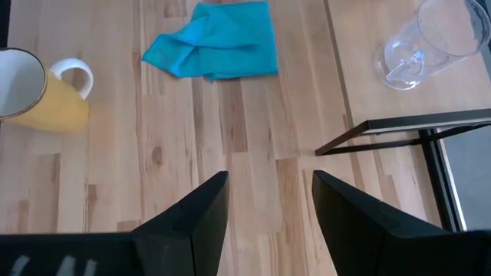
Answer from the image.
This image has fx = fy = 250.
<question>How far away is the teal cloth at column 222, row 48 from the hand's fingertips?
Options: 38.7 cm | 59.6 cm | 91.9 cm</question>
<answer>38.7 cm</answer>
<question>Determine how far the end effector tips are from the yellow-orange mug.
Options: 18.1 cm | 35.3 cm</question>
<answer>35.3 cm</answer>
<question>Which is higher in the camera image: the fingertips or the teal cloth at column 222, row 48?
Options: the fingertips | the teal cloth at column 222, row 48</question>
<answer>the teal cloth at column 222, row 48</answer>
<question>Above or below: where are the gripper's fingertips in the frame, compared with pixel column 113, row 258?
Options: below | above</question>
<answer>above</answer>
